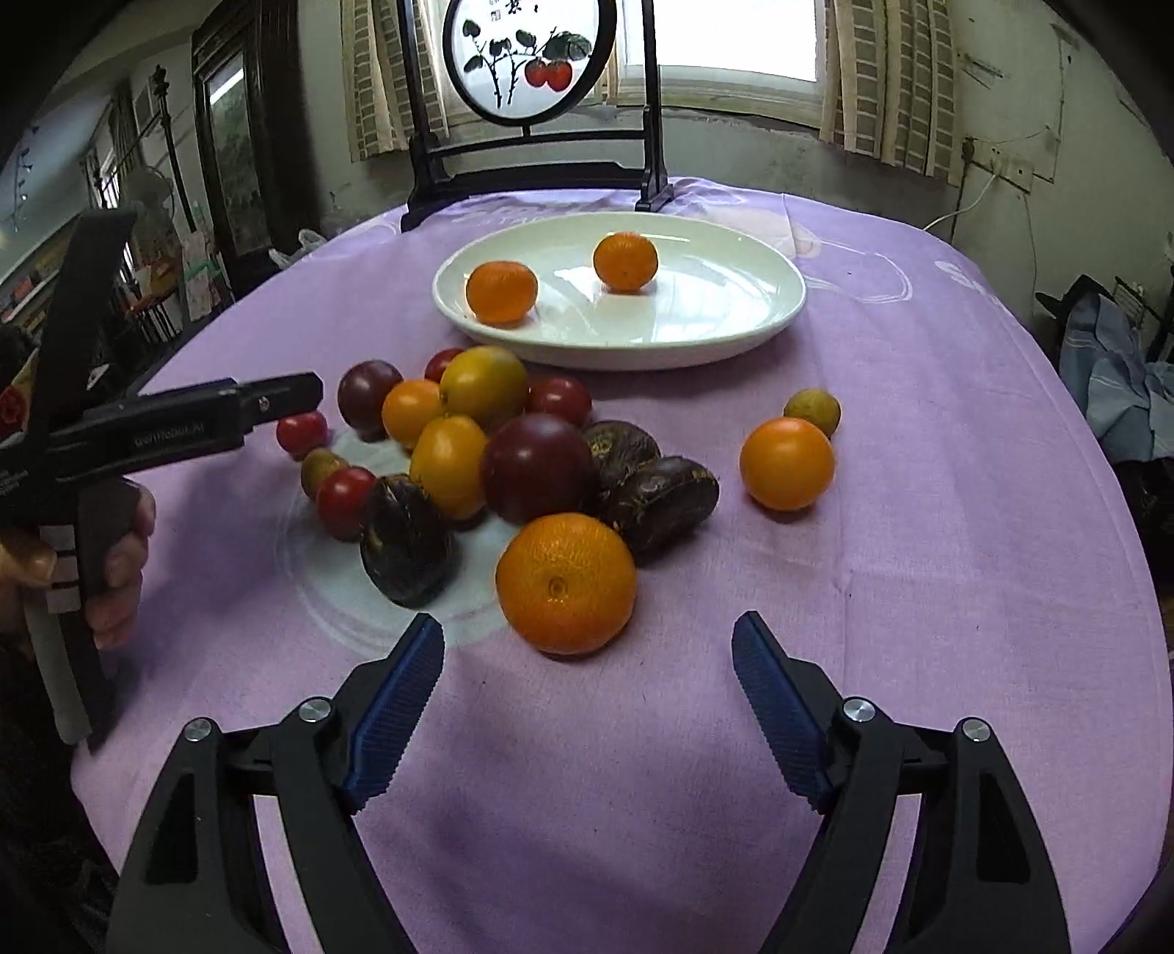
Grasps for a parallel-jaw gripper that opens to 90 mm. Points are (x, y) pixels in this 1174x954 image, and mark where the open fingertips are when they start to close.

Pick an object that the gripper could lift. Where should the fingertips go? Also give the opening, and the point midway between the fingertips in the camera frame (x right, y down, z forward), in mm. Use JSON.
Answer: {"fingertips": [[340, 626], [464, 481]], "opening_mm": 76, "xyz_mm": [-70, 19, 160]}

